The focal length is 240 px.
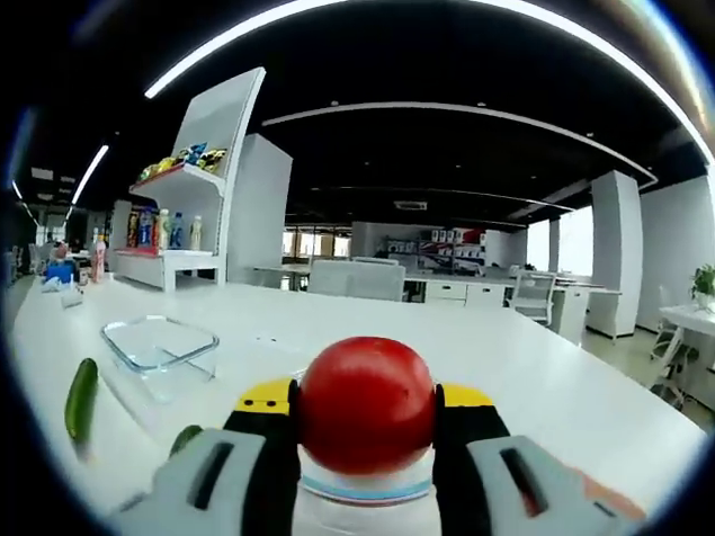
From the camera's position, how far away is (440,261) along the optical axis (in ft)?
20.215

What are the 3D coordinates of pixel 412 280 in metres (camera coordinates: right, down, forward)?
(0.566, 0.133, 2.394)

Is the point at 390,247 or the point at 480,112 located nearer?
the point at 480,112

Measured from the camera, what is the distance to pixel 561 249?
4.181 m

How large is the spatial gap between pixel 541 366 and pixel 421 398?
402 millimetres

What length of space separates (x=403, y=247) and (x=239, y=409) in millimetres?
6328

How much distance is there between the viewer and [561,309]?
1737 millimetres

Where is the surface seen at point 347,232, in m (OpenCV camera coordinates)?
(-0.253, -0.884, 5.883)

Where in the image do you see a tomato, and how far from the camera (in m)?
(366, 404), 0.075 m

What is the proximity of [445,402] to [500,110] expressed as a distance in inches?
117.52

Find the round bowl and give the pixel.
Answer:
[364, 490]

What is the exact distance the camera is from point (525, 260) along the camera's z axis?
552.7 cm

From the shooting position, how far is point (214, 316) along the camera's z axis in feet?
1.767

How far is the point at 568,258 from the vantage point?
3.884 metres

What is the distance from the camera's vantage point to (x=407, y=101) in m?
2.132

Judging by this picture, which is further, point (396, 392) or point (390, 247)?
point (390, 247)

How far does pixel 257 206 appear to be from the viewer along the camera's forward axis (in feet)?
9.294

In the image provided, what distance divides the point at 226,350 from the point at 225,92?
1.554 metres

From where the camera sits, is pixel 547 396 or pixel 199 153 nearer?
pixel 547 396
